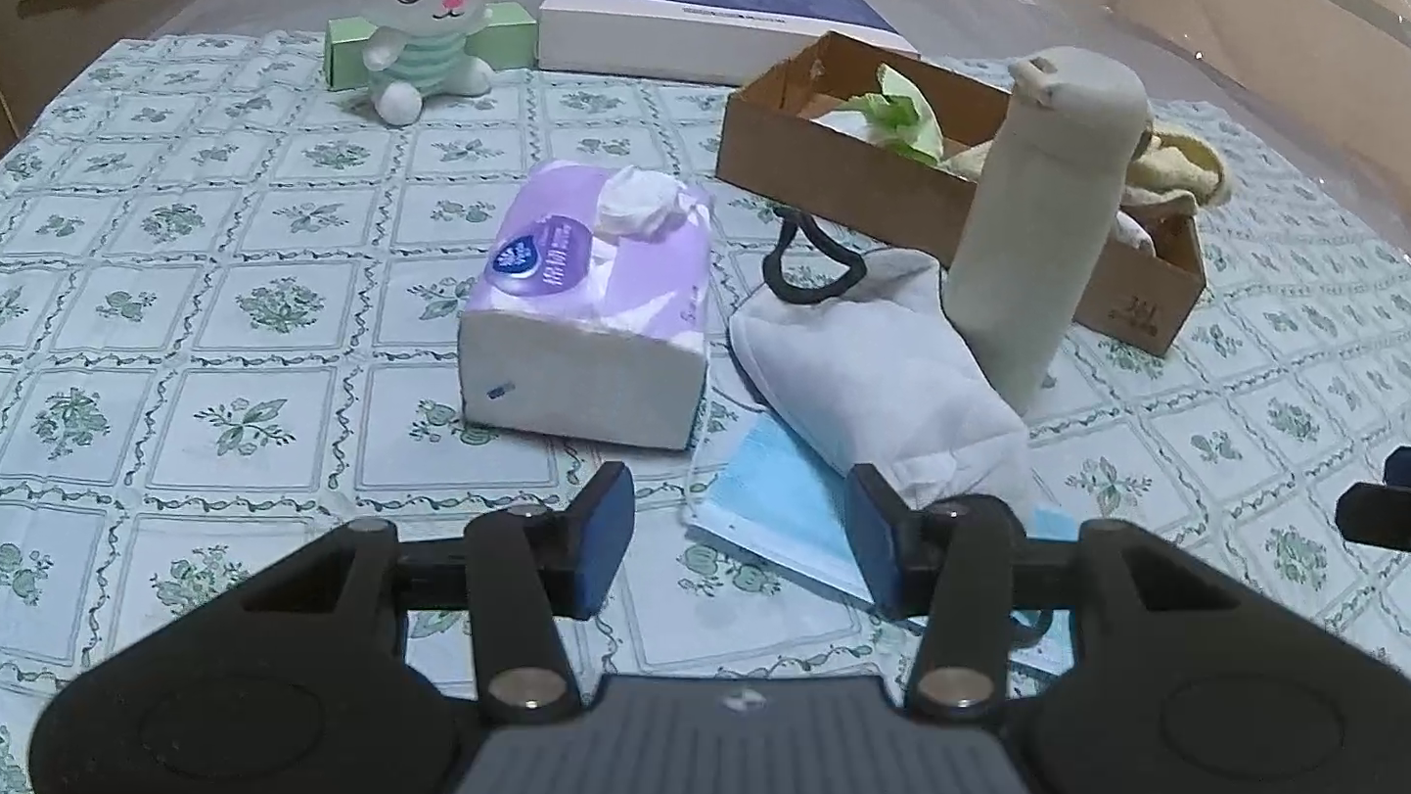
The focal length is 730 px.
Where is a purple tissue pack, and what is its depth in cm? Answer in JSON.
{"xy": [579, 328], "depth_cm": 26.4}
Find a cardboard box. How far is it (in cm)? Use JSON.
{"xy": [781, 156], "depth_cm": 47.0}
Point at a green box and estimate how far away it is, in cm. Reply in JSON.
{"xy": [509, 36], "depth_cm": 59.4}
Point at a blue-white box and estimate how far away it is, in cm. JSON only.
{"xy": [651, 19], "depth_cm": 60.5}
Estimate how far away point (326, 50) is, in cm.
54.5
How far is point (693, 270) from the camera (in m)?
0.305
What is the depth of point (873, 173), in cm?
44.8
